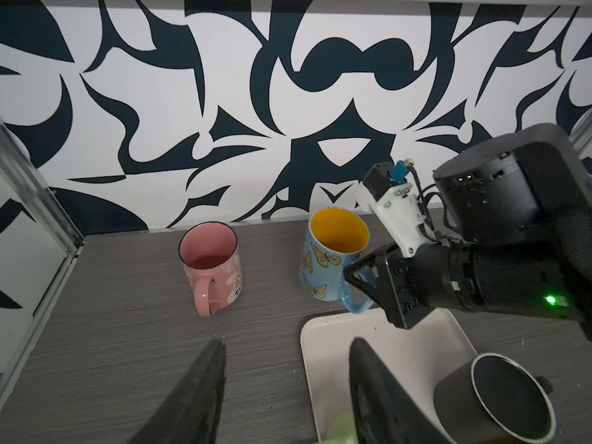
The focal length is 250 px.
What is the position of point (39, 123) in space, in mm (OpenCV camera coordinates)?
(-422, -152, 382)

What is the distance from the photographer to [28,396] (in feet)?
1.07

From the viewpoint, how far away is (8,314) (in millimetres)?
400

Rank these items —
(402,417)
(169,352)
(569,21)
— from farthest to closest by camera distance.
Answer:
1. (569,21)
2. (169,352)
3. (402,417)

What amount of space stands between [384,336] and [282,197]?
0.33m

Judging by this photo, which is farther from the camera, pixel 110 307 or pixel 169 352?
pixel 110 307

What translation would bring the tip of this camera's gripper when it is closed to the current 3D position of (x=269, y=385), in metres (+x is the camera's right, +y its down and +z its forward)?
(-0.033, 0.171, 0.266)

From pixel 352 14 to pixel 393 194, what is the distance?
0.998ft

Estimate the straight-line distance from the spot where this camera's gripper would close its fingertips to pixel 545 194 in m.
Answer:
0.17

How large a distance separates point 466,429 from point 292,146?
1.554ft

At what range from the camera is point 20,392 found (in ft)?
1.08

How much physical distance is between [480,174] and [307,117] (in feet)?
1.21

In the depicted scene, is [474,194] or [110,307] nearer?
[474,194]

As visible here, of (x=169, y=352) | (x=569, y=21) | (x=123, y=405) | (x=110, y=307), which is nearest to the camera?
(x=123, y=405)

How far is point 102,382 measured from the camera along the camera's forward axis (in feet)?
1.13

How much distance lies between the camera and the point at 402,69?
1.491 ft

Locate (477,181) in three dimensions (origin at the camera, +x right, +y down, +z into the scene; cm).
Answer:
(11.4, -2.4, 16.1)

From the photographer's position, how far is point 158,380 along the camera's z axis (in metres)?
0.35

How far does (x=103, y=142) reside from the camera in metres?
0.42

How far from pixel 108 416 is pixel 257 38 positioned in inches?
21.25

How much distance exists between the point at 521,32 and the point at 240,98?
1.697ft

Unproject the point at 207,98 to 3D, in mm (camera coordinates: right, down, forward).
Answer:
(-154, -200, 415)

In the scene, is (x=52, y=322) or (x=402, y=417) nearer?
(x=402, y=417)

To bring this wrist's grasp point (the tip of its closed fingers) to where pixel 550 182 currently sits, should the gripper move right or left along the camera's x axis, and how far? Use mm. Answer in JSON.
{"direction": "right", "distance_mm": 149}

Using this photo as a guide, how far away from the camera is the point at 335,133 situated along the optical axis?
51.1 cm

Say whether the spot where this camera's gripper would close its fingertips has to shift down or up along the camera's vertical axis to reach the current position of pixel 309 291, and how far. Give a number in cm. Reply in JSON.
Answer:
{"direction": "down", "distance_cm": 4.9}

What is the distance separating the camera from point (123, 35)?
0.33m
